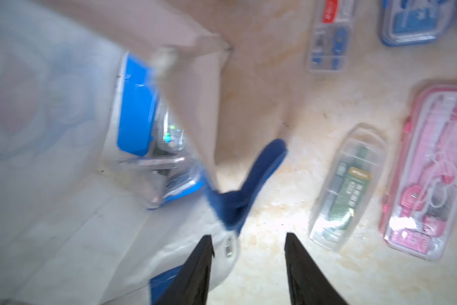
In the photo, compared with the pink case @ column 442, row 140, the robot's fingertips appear lower.
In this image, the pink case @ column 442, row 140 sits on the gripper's right.
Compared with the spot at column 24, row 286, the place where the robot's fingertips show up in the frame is higher.
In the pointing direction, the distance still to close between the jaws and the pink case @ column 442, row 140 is 8.8 cm.
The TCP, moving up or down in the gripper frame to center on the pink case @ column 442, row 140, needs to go 2.4 cm up.
